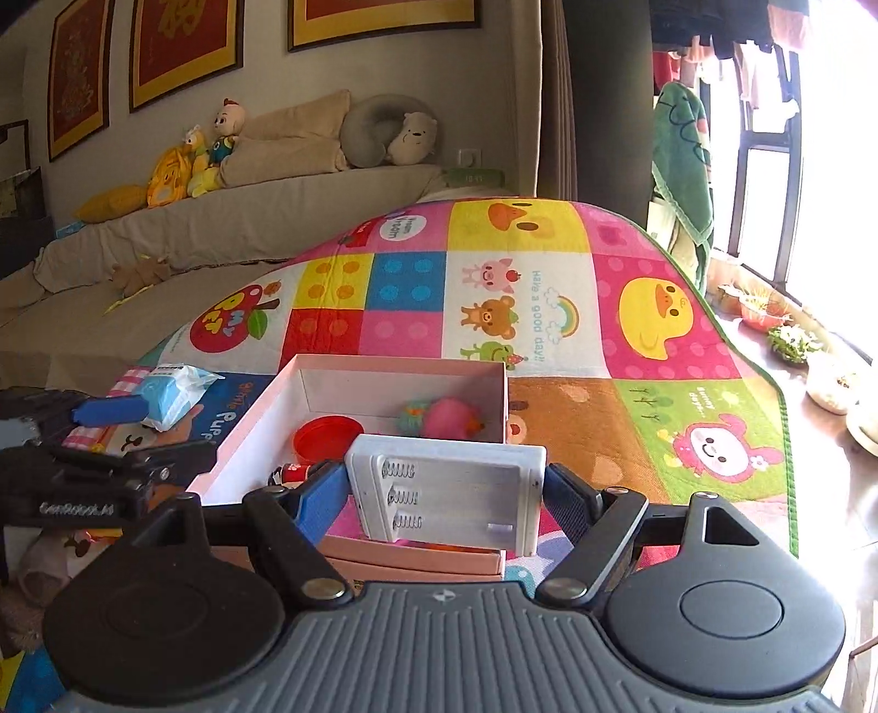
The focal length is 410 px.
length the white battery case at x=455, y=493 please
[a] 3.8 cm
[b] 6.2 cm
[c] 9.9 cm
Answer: b
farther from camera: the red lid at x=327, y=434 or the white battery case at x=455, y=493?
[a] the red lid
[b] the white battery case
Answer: a
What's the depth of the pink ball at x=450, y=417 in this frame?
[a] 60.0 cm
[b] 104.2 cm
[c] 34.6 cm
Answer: c
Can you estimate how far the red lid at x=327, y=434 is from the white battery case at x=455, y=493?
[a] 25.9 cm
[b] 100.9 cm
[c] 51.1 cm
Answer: a
